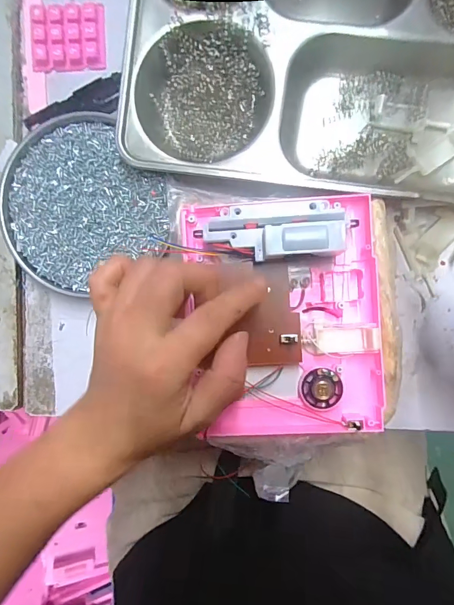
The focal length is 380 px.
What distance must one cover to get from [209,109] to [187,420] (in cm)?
22.2

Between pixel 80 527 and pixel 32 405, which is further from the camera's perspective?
pixel 80 527

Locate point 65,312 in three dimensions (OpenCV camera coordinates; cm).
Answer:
(-13.5, 0.9, 32.0)

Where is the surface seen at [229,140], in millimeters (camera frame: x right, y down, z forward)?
(2, -120, 284)

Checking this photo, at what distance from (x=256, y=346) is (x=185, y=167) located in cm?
13.8

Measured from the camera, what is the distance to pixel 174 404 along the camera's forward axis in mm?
206

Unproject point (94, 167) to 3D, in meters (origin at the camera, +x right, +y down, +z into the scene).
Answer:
(-0.104, -0.106, 0.300)

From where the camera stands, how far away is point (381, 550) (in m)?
0.331

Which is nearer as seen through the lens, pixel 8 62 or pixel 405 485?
pixel 8 62

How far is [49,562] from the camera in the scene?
0.598 meters

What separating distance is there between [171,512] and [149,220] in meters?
0.281

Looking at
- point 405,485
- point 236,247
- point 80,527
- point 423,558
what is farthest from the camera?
point 80,527

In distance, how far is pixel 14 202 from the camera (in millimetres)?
299

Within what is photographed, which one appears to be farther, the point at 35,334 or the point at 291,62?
the point at 35,334

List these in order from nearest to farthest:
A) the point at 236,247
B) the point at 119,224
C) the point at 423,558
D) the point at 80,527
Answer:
the point at 236,247 → the point at 119,224 → the point at 423,558 → the point at 80,527

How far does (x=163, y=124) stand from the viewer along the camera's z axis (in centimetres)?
30.0

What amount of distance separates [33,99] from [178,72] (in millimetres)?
125

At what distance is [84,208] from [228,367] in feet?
0.596

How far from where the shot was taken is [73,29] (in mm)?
303

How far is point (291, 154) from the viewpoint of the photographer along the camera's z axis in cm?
28.6

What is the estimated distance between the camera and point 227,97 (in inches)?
11.09

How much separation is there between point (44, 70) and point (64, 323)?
8.10 inches

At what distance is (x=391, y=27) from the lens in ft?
0.887
